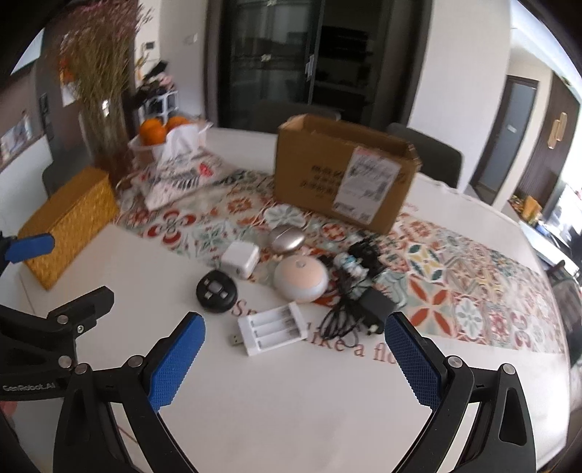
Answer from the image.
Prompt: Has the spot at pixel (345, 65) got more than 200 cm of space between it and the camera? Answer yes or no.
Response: No

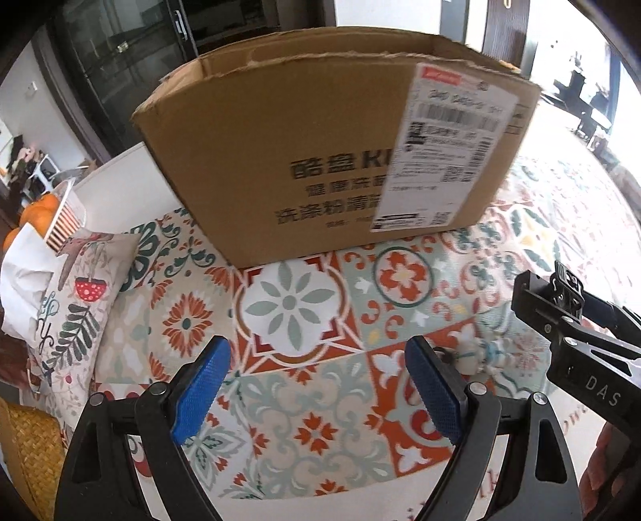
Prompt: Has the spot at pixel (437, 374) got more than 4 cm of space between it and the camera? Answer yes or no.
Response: Yes

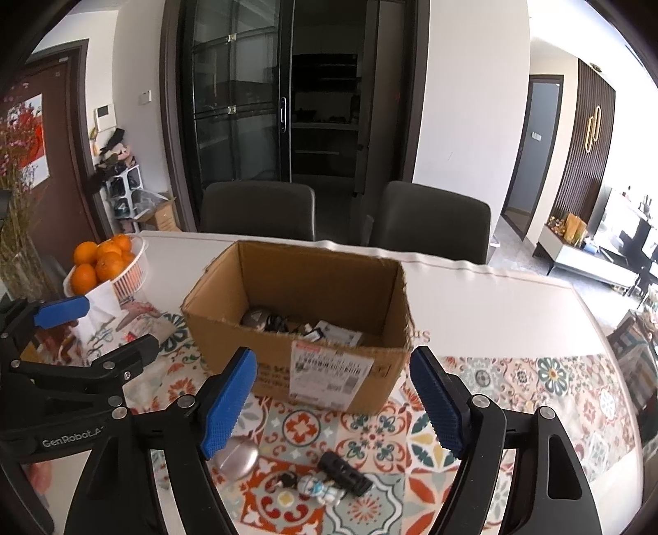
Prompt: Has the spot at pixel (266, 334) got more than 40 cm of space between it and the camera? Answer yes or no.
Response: No

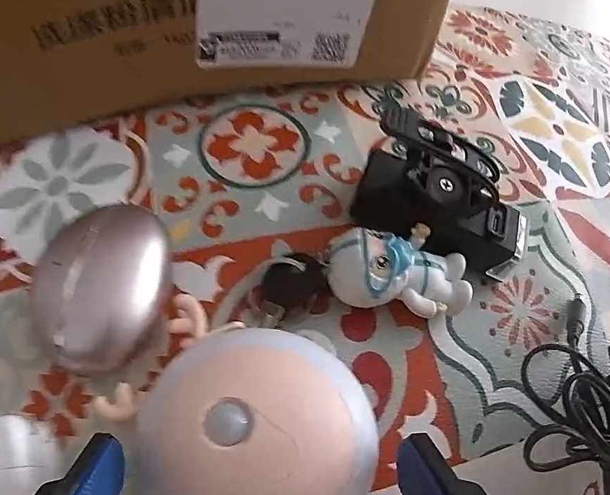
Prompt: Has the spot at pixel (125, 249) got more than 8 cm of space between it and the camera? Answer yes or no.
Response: Yes

